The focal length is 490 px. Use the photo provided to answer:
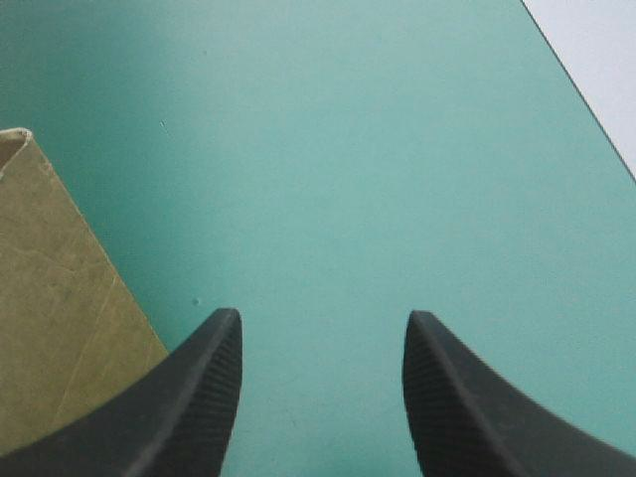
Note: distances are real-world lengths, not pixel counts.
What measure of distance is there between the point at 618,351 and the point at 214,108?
1.165 ft

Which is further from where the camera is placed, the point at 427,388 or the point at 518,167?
the point at 518,167

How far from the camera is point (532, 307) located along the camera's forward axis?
0.328 metres

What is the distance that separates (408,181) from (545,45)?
19.2 cm

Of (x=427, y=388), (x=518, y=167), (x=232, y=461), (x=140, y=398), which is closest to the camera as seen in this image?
(x=140, y=398)

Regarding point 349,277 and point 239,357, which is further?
point 349,277

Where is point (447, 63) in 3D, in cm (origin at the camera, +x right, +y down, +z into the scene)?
(11.7, -13.7, 44.3)

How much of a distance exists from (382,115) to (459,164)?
0.079 m

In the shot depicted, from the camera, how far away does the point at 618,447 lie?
28.4 cm

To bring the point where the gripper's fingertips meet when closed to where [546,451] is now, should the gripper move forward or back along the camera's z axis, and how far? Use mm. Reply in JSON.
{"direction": "back", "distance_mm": 56}

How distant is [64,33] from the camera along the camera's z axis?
0.496 m

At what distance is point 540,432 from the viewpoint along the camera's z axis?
0.071 m

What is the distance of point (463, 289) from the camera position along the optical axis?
1.111 feet

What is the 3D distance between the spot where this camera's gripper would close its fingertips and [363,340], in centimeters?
21.2

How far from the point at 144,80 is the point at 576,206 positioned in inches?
14.98

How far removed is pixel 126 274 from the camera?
0.361 meters

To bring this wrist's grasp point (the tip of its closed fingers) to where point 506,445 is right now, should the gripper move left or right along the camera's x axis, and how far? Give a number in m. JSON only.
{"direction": "right", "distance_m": 0.024}

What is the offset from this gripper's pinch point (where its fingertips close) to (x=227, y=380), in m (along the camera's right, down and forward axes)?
(-0.020, 0.003, -0.018)

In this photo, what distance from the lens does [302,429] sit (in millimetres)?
301

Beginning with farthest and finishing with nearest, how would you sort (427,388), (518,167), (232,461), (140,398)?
(518,167), (232,461), (427,388), (140,398)

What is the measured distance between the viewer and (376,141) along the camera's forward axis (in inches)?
15.99

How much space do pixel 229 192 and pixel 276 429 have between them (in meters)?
0.180

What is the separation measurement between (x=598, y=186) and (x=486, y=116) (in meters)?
0.100

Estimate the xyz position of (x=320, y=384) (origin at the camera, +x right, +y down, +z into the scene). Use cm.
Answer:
(0.2, 10.7, 31.3)

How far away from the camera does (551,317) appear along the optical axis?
0.325m

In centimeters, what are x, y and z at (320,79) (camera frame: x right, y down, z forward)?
(0.3, -12.2, 44.4)
